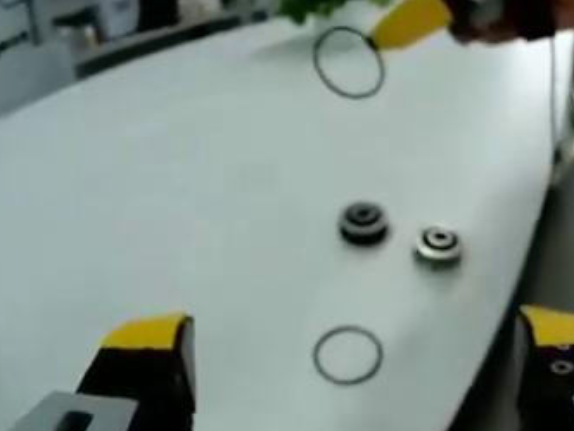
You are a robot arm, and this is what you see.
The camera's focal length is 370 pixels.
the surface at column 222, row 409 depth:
21 centimetres
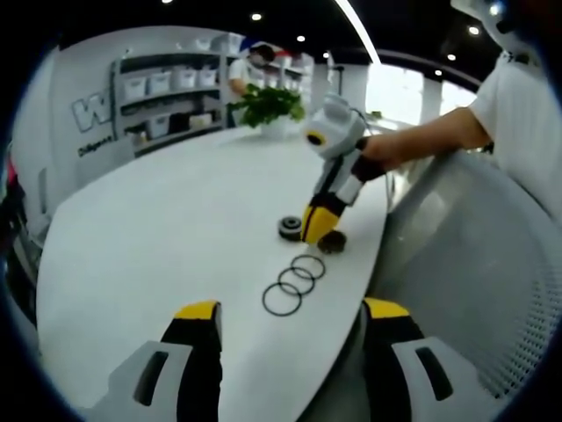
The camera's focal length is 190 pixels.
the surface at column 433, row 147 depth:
22 centimetres
